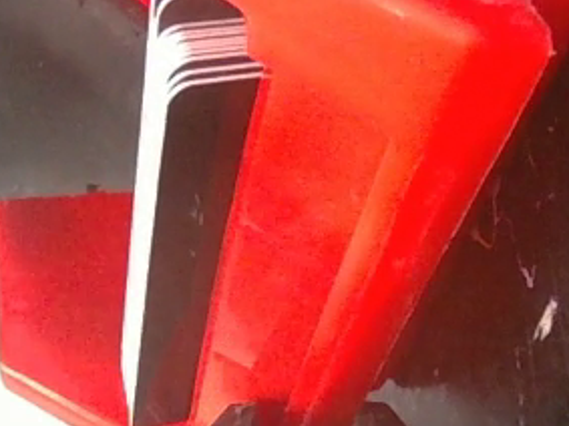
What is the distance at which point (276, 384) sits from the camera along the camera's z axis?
138 mm

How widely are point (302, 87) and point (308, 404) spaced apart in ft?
0.174

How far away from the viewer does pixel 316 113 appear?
108mm

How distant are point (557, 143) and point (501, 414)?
0.148ft

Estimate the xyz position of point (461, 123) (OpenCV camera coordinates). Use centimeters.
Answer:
(2.0, -1.0, 10.0)

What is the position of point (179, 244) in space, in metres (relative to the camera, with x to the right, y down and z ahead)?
(-0.015, 0.005, 0.127)

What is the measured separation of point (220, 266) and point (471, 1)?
0.180 feet

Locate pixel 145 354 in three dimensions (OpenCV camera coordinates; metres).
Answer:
(-0.022, 0.023, 0.140)

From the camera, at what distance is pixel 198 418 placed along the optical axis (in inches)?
6.10

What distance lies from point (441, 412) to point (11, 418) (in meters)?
0.578

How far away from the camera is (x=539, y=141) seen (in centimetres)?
12.7

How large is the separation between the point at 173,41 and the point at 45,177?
0.065 meters

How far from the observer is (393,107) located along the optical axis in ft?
0.334

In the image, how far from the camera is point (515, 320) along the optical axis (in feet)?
0.438

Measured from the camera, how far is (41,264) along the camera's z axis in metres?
0.186

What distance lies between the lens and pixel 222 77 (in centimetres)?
10.9

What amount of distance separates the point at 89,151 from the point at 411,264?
0.068 metres

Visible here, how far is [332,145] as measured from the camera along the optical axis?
10.9cm
